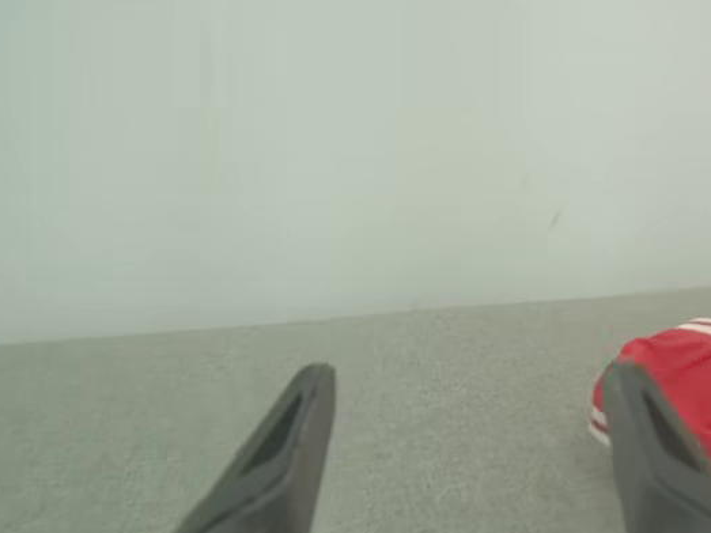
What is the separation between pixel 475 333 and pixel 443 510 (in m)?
0.154

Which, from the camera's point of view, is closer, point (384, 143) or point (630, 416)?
point (630, 416)

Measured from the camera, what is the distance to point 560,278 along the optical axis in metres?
0.582

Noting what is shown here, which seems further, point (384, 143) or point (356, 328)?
point (384, 143)

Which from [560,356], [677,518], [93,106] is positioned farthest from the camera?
[93,106]

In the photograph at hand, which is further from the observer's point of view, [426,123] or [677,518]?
[426,123]

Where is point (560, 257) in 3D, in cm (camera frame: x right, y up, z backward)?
(18.4, 0.9, -57.5)

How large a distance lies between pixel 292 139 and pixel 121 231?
146 mm

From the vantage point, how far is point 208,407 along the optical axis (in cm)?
31.5

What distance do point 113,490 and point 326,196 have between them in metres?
0.319

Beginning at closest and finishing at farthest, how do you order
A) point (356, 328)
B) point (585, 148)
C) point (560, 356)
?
1. point (560, 356)
2. point (356, 328)
3. point (585, 148)

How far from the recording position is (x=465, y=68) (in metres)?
0.518

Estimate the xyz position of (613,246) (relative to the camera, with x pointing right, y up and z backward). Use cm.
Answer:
(23.5, 2.0, -57.8)

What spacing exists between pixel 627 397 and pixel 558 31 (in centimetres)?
48.3

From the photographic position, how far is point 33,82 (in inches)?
19.38

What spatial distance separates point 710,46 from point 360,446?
465 mm

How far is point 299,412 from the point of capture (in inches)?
3.74

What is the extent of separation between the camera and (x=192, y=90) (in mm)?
505

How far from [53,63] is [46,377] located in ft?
0.782

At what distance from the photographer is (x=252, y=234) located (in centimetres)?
54.1

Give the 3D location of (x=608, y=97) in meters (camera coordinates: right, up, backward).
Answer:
(0.207, 0.139, -0.535)

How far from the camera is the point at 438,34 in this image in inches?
20.01

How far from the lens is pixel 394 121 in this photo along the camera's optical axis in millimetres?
525
